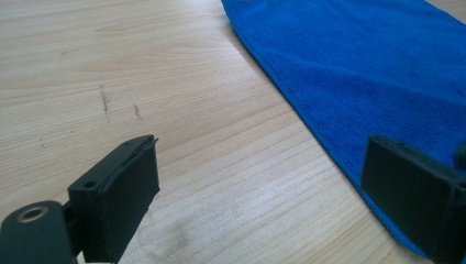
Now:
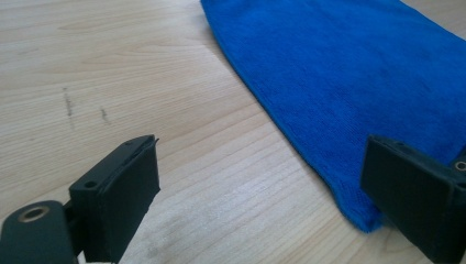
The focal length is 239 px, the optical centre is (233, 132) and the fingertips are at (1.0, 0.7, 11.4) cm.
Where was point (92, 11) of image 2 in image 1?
[126, 15]
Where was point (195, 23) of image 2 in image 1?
[221, 26]
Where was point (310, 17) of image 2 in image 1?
[335, 19]
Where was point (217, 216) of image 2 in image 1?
[244, 211]
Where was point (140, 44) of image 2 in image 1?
[169, 45]
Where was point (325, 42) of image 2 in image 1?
[351, 44]
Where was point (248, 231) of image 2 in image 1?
[276, 228]
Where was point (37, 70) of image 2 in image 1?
[77, 69]
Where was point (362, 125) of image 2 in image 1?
[387, 125]
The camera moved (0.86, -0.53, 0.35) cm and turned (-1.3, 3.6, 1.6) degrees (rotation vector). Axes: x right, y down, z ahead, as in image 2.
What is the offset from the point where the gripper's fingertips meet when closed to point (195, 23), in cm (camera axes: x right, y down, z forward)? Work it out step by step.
In image 1: (221, 26)
Lens distortion: small
With the camera's turn undone = (221, 26) rotated by (1.3, -3.6, -1.6) degrees = (203, 19)
Disparity in x = 203 - 195 = 8 px, too small to triangulate
Depth by eye ≈ 25.2 cm
Right of the camera = (x - centre x) · depth / focal length = (195 - 233) · 25.2 / 239 = -4.0 cm
Down from the camera = (y - centre y) · depth / focal length = (23 - 132) · 25.2 / 239 = -11.5 cm
From the fingertips = (right, down, depth) - fingertips = (-4.0, -11.5, 25.2) - (1.0, 0.7, 11.4) = (-5.0, -12.2, 13.8) cm
If I closed now, would that point be between the fingertips? no
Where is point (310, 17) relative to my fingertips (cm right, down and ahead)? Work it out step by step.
In image 1: (335, 19)
Lens distortion: small
With the camera's turn undone = (335, 19) rotated by (1.3, -3.6, -1.6) degrees = (316, 13)
Disparity in x = 316 - 310 = 6 px, too small to triangulate
Depth by eye ≈ 28.1 cm
Right of the camera = (x - centre x) · depth / focal length = (310 - 233) · 28.1 / 239 = 9.1 cm
Down from the camera = (y - centre y) · depth / focal length = (17 - 132) · 28.1 / 239 = -13.5 cm
From the fingertips = (right, down, depth) - fingertips = (9.1, -13.5, 28.1) - (1.0, 0.7, 11.4) = (8.1, -14.2, 16.7) cm
If I closed now, would that point be between the fingertips? no
